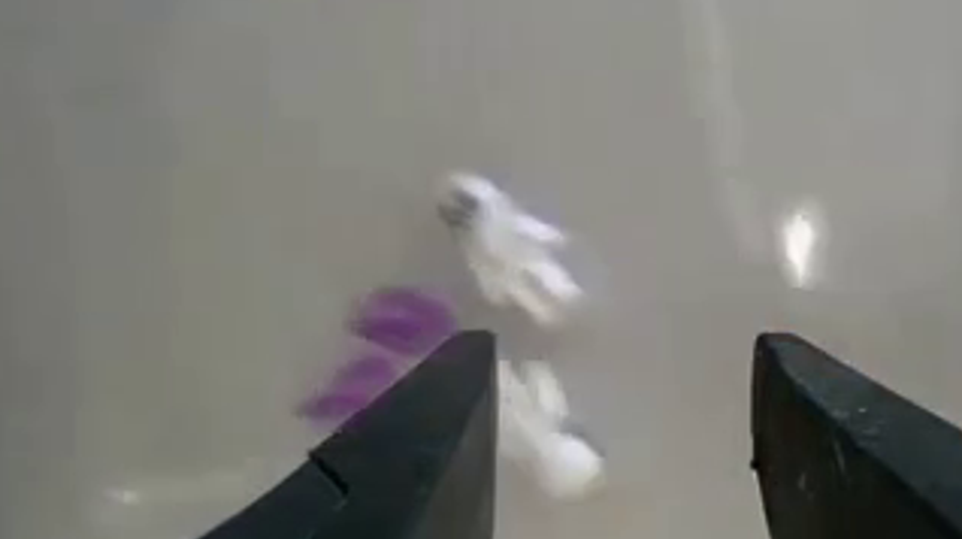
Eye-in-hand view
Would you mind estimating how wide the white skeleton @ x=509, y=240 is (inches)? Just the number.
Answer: 0.7
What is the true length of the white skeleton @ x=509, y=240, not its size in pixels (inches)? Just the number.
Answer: 1.4
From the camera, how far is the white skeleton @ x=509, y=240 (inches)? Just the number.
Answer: 8.0
